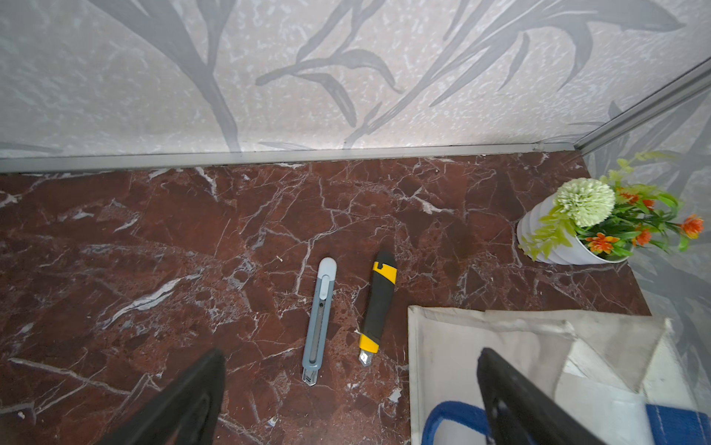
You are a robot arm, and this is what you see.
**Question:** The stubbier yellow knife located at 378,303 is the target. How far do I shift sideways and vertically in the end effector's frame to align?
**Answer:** 3.8 cm right / 19.2 cm down

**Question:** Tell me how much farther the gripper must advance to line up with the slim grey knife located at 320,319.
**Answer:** 20.6 cm

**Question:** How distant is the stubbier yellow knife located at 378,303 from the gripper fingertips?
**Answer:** 29.9 cm

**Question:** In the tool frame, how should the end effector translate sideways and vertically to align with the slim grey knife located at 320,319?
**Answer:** 4.9 cm left / 20.0 cm down

